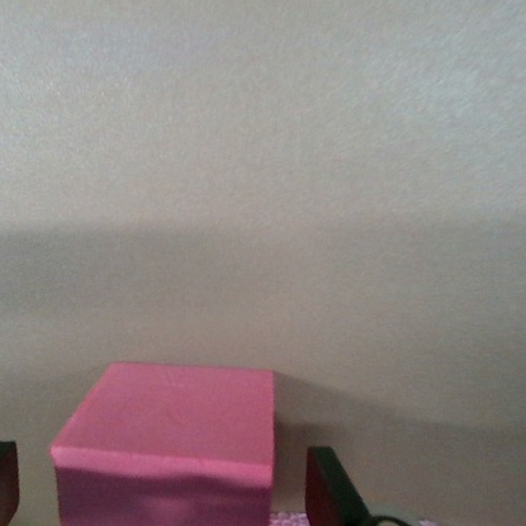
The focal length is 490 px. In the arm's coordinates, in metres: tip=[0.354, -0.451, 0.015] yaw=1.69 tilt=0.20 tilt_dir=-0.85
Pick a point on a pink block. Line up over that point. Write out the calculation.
Pink block: at (162, 458)
Where the gripper would land: (163, 471)
Offset right in the picture ≈ 0.009 m
Offset up in the picture ≈ 0.026 m
Picture right, in the arm's axes = (cos(yaw), sin(yaw)) = (cos(1.69), sin(1.69)) = (-0.119, 0.993)
Picture up, in the arm's axes = (-sin(yaw), cos(yaw)) = (-0.993, -0.119)
Move = offset right × picture right + offset up × picture up = 0.009 × (-0.119, 0.993) + 0.026 × (-0.993, -0.119) = (-0.027, 0.006) m
Goal = tip + move = (0.354, -0.451) + (-0.027, 0.006) = (0.327, -0.445) m
Length of the move = √((-0.027)² + 0.006²) = 0.028 m
Already lined up (within 0.02 m)? 0.028 ≥ 0.02, so no
